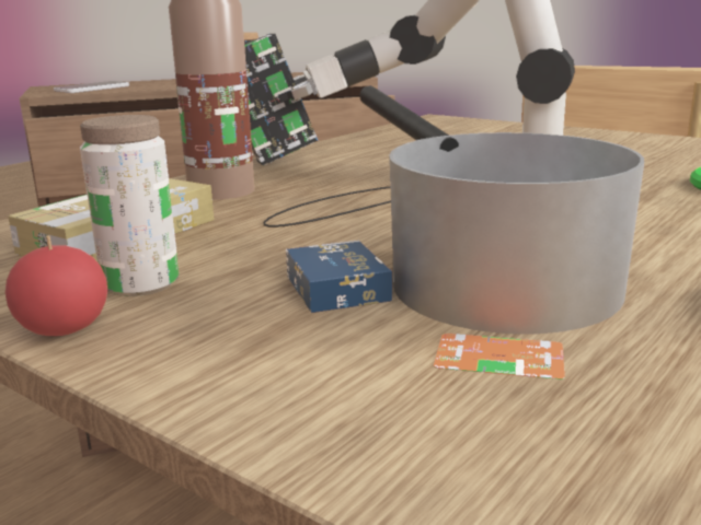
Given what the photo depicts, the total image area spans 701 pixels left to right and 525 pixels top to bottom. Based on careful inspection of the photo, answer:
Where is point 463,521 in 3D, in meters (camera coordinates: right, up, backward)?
(0.054, -0.124, -0.351)

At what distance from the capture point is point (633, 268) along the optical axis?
0.66m

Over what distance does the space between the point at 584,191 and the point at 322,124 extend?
1021 mm

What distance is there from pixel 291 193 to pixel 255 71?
213mm

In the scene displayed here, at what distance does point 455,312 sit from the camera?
554 millimetres

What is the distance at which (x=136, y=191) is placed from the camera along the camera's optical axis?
0.60 meters

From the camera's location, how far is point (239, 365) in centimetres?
50.6

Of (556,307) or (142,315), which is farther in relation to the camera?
(142,315)

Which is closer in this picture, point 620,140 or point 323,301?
point 323,301

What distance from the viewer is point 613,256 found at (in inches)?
21.41

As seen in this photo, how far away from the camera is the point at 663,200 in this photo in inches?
34.44

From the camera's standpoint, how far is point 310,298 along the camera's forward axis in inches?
22.93

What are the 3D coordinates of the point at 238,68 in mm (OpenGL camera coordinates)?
(-137, 238, -895)

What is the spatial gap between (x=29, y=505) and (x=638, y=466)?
152.2cm

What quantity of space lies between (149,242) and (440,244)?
24.7 cm

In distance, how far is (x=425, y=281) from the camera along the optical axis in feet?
1.86

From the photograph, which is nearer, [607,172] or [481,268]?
[481,268]
